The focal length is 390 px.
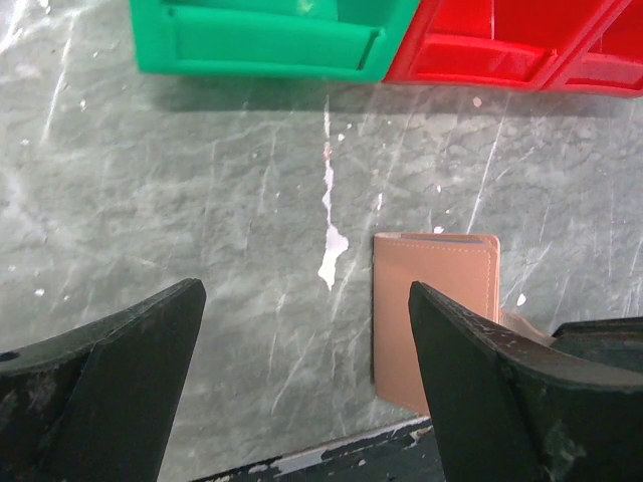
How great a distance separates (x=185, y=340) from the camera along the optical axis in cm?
12.7

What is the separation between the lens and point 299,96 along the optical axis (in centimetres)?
22.2

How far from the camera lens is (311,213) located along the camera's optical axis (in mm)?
233

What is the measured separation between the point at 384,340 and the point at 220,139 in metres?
0.16

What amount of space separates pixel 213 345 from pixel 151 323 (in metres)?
0.12

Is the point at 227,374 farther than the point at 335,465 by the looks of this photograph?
No

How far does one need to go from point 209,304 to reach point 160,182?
6.9cm

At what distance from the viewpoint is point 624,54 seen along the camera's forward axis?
29.1 centimetres

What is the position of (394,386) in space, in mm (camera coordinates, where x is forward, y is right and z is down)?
(251, 47, 91)

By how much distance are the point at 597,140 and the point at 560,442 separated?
35.8 cm

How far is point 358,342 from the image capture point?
0.843 feet

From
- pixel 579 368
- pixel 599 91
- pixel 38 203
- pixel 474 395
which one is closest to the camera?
pixel 579 368

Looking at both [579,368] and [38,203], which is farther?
[38,203]

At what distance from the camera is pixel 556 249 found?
0.33 meters

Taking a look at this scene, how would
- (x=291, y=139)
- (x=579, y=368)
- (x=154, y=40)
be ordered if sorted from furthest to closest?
1. (x=291, y=139)
2. (x=154, y=40)
3. (x=579, y=368)

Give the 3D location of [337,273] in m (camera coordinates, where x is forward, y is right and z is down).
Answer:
(0.245, 0.010, 0.019)

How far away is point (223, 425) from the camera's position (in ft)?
0.74

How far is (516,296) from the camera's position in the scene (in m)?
0.31

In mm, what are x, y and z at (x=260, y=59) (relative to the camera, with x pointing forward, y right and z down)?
(178, -27, -84)

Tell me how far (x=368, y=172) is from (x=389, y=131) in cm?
3.0

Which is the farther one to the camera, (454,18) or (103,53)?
(454,18)

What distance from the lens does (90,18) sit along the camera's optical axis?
0.581 feet
